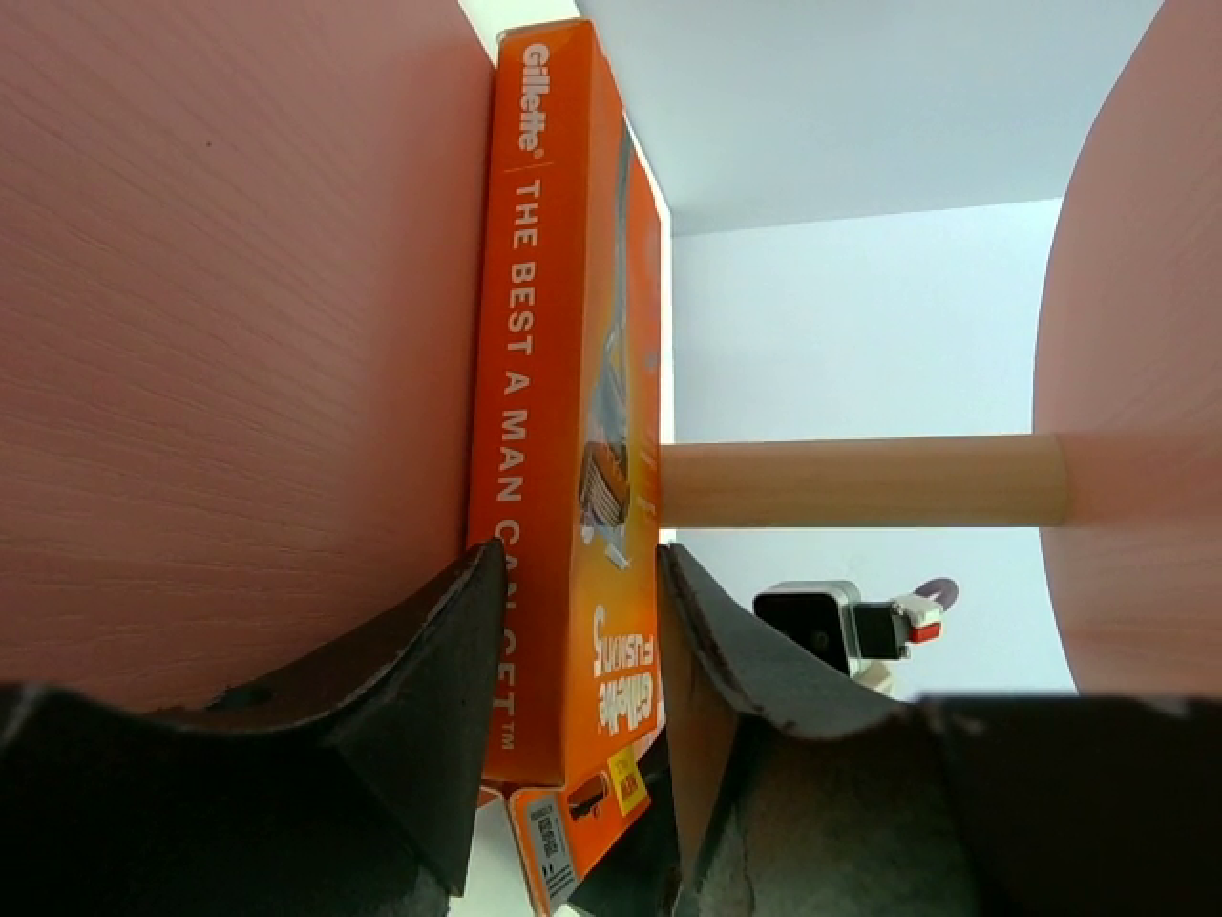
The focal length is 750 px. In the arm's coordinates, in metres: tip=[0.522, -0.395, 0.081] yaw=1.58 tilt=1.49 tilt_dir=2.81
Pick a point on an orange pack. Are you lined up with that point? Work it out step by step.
Orange pack: pixel (566, 381)
Where the gripper would land if lowered straight down: (553, 554)
Offset right in the picture ~ -0.001 m
Offset up in the picture ~ 0.038 m
Picture right, in the arm's axes = (cos(yaw), sin(yaw)) = (cos(1.58), sin(1.58)) = (-0.009, 1.000)
Picture up, in the arm's axes = (-sin(yaw), cos(yaw)) = (-1.000, -0.009)
Move = offset right * picture right + offset up * picture up = -0.001 * (-0.009, 1.000) + 0.038 * (-1.000, -0.009) = (-0.038, -0.001) m
Goal = tip + move = (0.522, -0.395) + (-0.038, -0.001) = (0.484, -0.396) m
Length of the move = sqrt((-0.038)**2 + (-0.001)**2) = 0.038 m
Lined up (within 0.02 m)? 0.038 >= 0.02, so no
